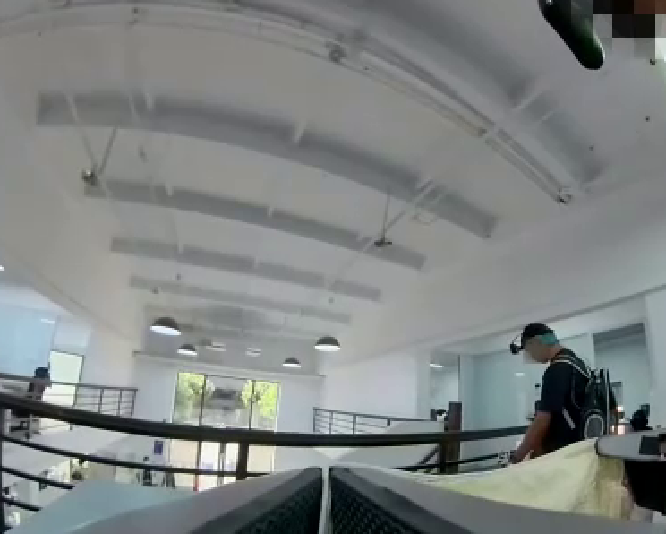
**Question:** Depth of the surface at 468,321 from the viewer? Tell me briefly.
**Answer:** The surface at 468,321 sits about 3.88 metres away.

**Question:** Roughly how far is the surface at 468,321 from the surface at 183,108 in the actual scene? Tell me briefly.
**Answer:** It's about 4.50 metres.

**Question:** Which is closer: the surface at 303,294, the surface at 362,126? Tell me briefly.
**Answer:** The surface at 362,126, I think.

